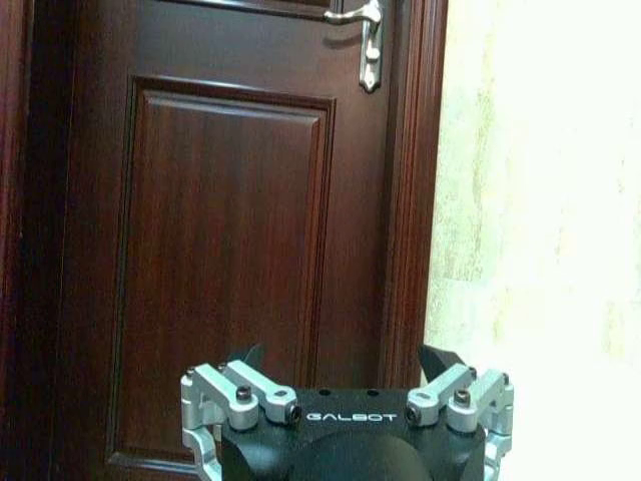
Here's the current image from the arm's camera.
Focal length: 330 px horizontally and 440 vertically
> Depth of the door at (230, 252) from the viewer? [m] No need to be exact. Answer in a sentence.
In camera coordinates, the door at (230, 252) has a depth of 0.73 metres.
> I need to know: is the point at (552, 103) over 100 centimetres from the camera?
Nope
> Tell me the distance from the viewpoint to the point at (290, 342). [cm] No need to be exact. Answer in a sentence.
The point at (290, 342) lies at roughly 73 centimetres from the camera.
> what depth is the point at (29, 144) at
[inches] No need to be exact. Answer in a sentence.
The point at (29, 144) is at a depth of 25 inches.
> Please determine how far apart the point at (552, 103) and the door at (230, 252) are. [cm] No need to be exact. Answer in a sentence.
The point at (552, 103) and the door at (230, 252) sit about 69 centimetres from each other.
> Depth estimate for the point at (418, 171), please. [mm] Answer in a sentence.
The point at (418, 171) lies at roughly 604 millimetres from the camera.
